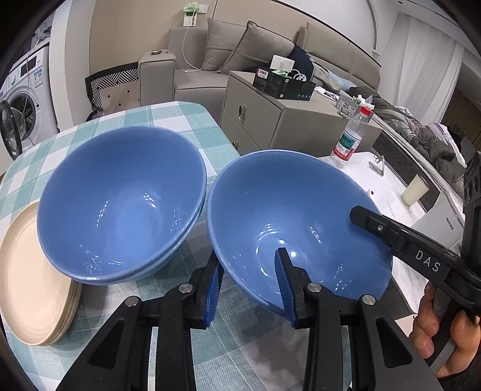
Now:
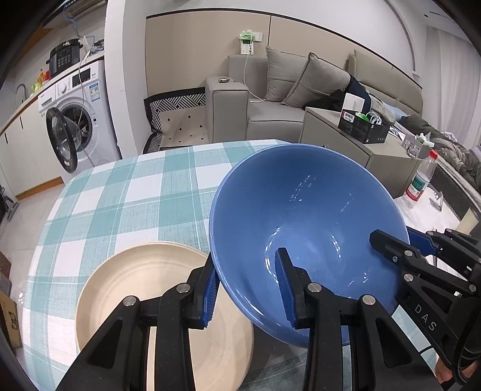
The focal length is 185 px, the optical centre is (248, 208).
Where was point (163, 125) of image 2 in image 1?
[103, 102]
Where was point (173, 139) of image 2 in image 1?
hidden
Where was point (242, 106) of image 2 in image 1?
[168, 76]
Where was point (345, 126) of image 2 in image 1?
[259, 83]
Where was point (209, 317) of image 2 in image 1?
on the gripper
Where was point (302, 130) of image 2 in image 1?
[225, 95]
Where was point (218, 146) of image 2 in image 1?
[121, 113]
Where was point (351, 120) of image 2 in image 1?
[265, 77]
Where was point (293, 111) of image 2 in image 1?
[226, 78]
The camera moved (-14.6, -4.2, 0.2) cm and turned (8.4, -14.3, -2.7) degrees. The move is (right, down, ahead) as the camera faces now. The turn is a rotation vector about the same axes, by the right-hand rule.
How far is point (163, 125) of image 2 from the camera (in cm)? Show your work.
Same point in image 1: (103, 102)
Lens distortion: too large to triangulate
Depth: about 144.9 cm
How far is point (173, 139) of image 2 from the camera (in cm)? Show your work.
Same point in image 1: hidden, so can't triangulate
Depth: about 152.8 cm
